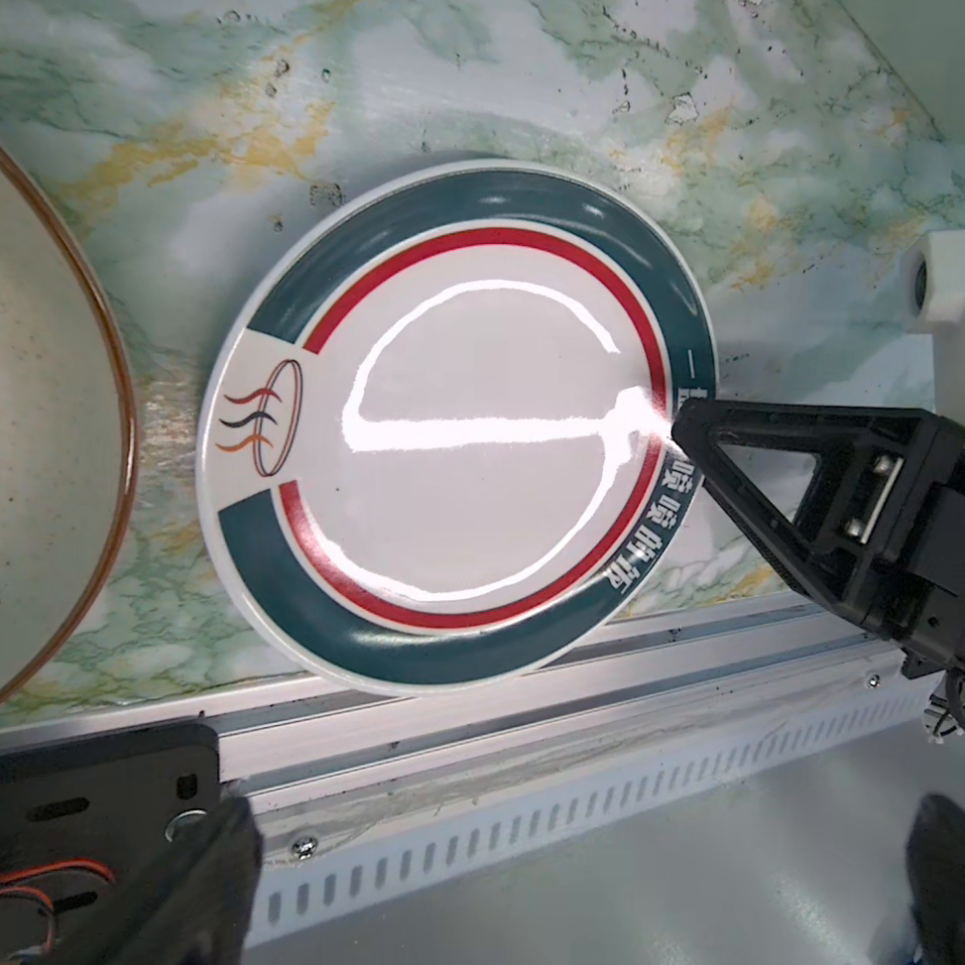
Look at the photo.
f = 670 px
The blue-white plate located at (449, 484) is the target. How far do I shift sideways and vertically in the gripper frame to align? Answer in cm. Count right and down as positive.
(-4.4, 3.1)
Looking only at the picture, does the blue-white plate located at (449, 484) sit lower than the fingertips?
no
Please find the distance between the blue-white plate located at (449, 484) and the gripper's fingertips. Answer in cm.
16.0
